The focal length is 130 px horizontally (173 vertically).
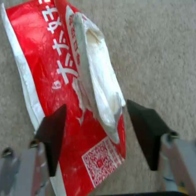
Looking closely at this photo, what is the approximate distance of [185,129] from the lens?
0.576 feet

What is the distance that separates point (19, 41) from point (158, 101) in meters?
0.163

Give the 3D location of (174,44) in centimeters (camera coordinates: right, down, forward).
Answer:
(11.0, -5.7, 20.0)

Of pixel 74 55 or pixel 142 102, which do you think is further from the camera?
pixel 142 102

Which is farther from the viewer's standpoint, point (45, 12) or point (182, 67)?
point (182, 67)

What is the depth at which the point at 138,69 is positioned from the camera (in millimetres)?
171

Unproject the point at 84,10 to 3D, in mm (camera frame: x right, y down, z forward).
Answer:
(-16, -80, 163)

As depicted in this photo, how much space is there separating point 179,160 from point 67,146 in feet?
0.290

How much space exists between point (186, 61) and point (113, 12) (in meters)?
0.118

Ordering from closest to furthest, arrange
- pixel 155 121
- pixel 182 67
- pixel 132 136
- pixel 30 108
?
pixel 155 121
pixel 30 108
pixel 132 136
pixel 182 67

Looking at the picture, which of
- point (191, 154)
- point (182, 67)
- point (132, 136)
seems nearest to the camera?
point (191, 154)

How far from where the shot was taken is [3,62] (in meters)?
0.121

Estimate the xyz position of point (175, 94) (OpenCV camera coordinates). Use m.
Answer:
(0.101, -0.004, 0.183)

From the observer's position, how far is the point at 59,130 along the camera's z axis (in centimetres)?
9.8

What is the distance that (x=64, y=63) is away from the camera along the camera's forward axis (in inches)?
5.25

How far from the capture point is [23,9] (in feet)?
0.425

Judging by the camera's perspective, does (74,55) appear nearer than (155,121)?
No

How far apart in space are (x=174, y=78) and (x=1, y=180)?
20.1cm

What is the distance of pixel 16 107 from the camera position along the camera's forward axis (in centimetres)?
11.8

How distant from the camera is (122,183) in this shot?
0.448 ft

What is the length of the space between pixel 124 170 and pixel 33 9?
155mm

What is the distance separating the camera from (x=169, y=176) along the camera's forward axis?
3.23 inches
